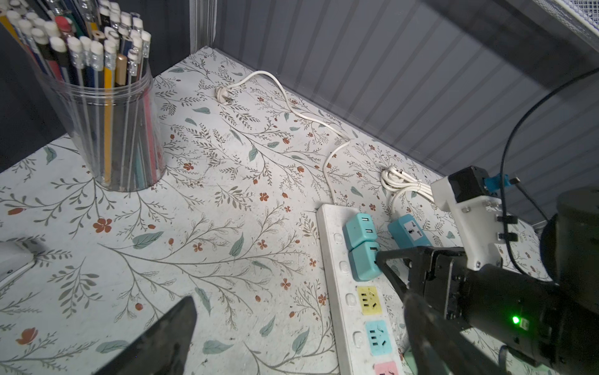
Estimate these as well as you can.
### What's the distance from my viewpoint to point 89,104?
187 mm

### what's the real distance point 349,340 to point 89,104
358 mm

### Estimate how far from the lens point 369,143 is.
584 mm

